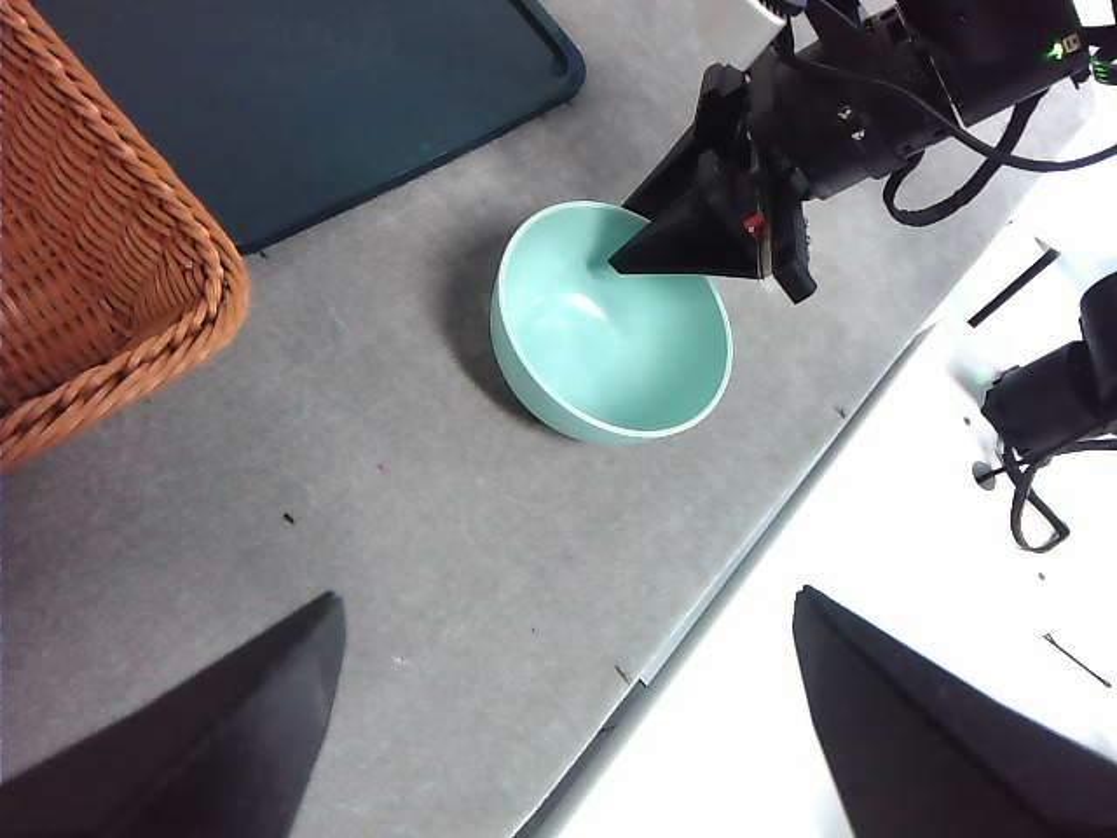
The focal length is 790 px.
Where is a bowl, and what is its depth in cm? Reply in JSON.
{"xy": [615, 357], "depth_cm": 41.2}
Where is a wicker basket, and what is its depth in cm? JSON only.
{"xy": [123, 278], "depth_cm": 30.3}
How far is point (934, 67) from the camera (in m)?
0.30
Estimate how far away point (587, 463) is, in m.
0.39
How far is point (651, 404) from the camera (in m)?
0.39
